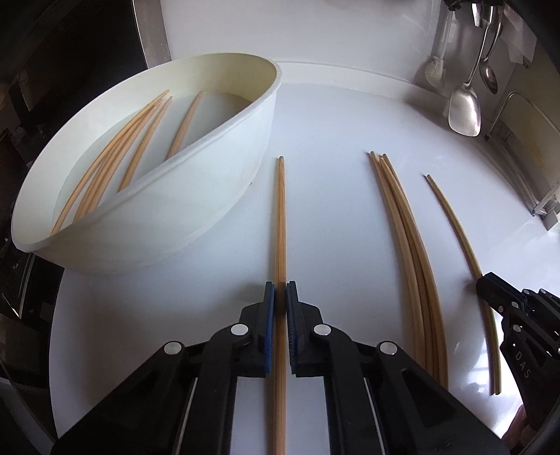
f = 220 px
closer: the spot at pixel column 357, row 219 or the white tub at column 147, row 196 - the white tub at column 147, row 196
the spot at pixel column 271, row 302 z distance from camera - 10 centimetres
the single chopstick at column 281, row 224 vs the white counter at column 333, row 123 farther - the white counter
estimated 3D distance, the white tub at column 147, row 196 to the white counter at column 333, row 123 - 23 centimetres
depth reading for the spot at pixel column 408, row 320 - 12 centimetres
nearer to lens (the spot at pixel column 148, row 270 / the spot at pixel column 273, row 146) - the spot at pixel column 148, row 270
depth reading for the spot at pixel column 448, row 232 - 15 centimetres
